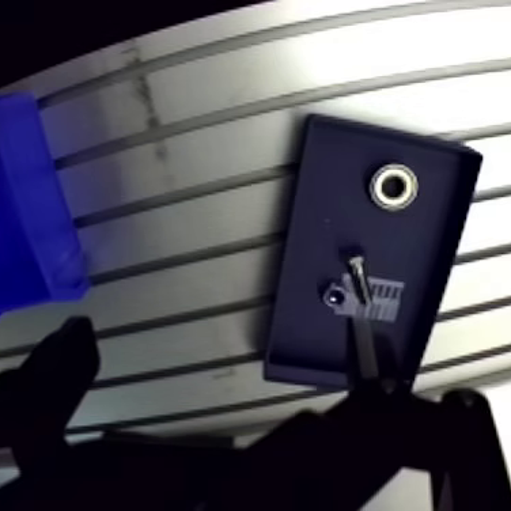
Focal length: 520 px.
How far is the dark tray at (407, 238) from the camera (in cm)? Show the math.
Physical size ≈ 12.6 cm
Edge pixels: (286, 246), (448, 274)
Size in pixels = √((448 - 286)² + (274 - 246)²) = 164 px
Depth = focal length · physical size / size in pixels = 520 · 12.6 / 164 = 40.0 cm
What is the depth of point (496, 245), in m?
0.409
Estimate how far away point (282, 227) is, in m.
0.394
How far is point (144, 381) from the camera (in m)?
0.447
